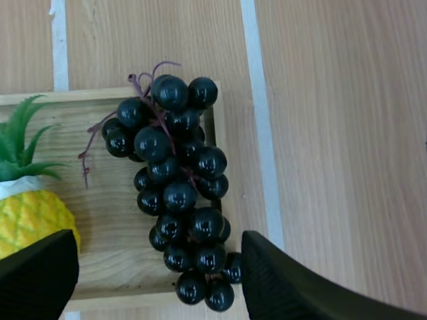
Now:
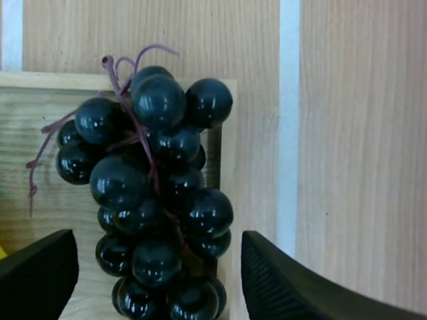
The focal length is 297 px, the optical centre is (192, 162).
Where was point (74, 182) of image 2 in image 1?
[118, 156]
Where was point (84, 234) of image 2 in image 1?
[123, 203]
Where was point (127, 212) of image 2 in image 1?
[157, 168]
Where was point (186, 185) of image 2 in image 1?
[193, 148]
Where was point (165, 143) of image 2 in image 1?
[177, 120]
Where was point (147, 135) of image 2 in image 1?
[165, 118]
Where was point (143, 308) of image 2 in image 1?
[173, 232]
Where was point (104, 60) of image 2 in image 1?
[129, 77]
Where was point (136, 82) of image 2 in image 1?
[155, 84]
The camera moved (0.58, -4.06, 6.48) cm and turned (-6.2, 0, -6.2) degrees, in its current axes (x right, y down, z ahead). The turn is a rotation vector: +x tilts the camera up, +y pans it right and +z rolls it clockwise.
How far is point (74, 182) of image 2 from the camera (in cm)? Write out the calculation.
Same point in image 1: (118, 156)
Lens distortion: small
Corrected for the turn = (118, 156) rotated by (6.2, 0, 6.2) degrees = (120, 116)
Shift in y = 116 − 182 = -66 px
Pixels from centre = 116 − 162 = -46 px
Depth = (focal length × move down − pixels from centre × move ahead) / shift = (297 × (-4.06) − (-46) × 6.48) / (-66) = (-1205.82 − (-298.08)) / (-66) = -907.74 / (-66) = 13.8 cm
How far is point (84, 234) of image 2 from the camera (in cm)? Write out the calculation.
Same point in image 1: (123, 203)
Lens distortion: small
Corrected for the turn = (123, 203) rotated by (6.2, 0, 6.2) degrees = (121, 163)
Shift in y = 163 − 234 = -71 px
Pixels from centre = 163 − 162 = 1 px
Depth = (focal length × move down − pixels from centre × move ahead) / shift = (297 × (-4.06) − 1 × 6.48) / (-71) = (-1205.82 − 6.48) / (-71) = -1212.3 / (-71) = 17.1 cm
